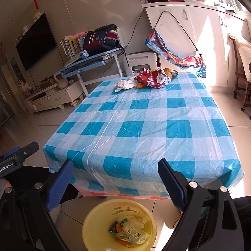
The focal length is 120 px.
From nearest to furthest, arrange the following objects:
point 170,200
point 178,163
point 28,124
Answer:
1. point 178,163
2. point 170,200
3. point 28,124

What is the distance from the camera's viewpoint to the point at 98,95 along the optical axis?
0.49 m

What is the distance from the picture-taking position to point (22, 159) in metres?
0.12

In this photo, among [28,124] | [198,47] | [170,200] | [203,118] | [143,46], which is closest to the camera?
[203,118]

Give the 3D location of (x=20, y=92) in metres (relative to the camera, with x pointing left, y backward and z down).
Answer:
(2.612, -2.025, -0.863)

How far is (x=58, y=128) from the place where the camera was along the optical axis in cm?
36.3

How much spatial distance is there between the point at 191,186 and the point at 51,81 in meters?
1.90

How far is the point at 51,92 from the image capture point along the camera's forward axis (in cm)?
156.4

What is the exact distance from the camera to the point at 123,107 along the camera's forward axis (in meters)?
0.36

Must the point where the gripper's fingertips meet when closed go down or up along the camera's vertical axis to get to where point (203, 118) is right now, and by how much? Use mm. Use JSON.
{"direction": "up", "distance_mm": 59}

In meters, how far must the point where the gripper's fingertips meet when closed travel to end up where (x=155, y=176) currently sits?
0.09

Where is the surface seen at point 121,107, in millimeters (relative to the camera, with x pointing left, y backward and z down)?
(13, -367, -56)

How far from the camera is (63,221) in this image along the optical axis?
1.451 feet

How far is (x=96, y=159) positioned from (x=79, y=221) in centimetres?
52.7

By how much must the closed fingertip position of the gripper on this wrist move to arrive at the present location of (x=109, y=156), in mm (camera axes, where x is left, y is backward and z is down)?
(20, -97, 19)

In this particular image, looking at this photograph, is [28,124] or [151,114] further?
[28,124]

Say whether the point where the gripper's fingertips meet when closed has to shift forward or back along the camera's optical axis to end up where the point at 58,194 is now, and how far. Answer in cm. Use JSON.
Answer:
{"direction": "back", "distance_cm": 6.1}

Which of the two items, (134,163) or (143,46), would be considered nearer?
(134,163)

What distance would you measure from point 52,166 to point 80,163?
0.621 feet

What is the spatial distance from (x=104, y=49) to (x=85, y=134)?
918 mm

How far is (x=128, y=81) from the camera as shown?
0.45m

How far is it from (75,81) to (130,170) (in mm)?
1674

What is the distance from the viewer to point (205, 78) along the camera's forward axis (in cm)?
98.6

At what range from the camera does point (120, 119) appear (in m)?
0.32

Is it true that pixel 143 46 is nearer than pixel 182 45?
No

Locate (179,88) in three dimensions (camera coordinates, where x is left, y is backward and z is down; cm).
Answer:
(-19.0, -37.4, -12.8)

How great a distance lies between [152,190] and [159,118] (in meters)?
0.17
